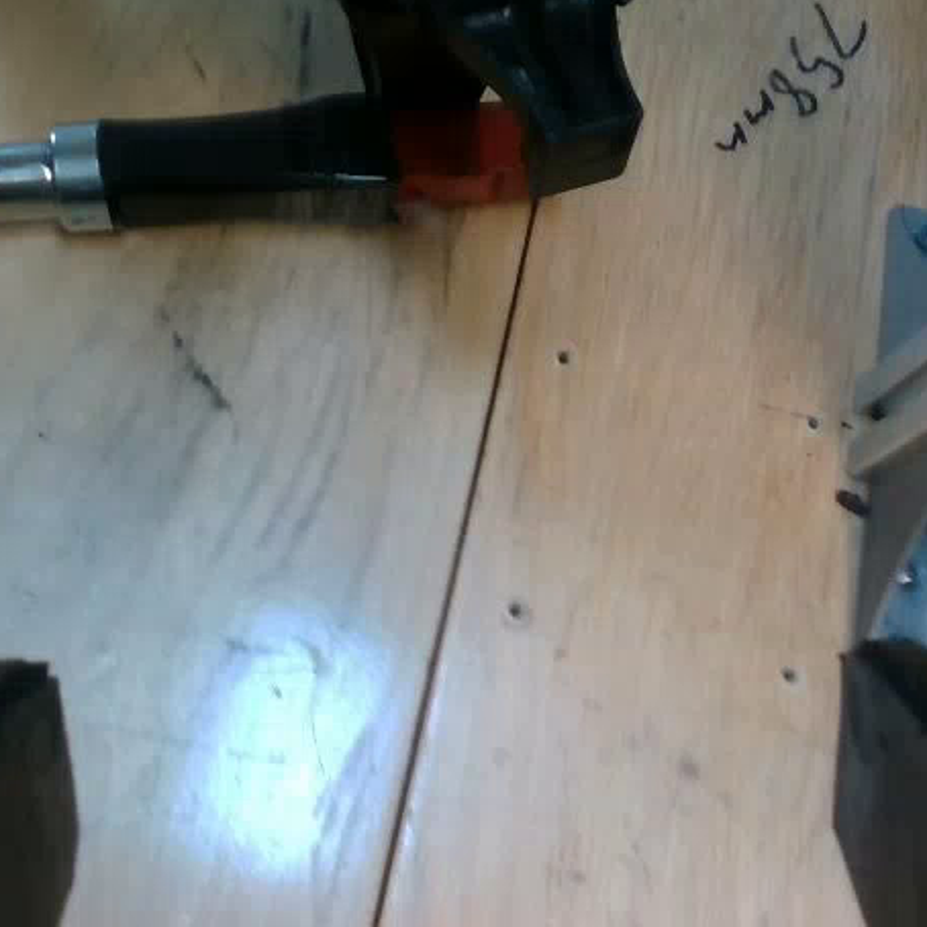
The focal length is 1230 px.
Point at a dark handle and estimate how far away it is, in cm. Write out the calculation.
Pixel: (313, 162)
Endpoints: (102, 178), (393, 156)
Span in the image = sqrt((393 - 102)^2 + (178 - 156)^2) = 292 px
True span ≈ 7.1 cm
Distance = focal length * true span / span in the image = 1230 * 7.1 / 292 = 29.9 cm
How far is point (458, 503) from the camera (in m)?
0.31
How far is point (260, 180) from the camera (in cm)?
30.9
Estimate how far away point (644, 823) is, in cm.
28.9
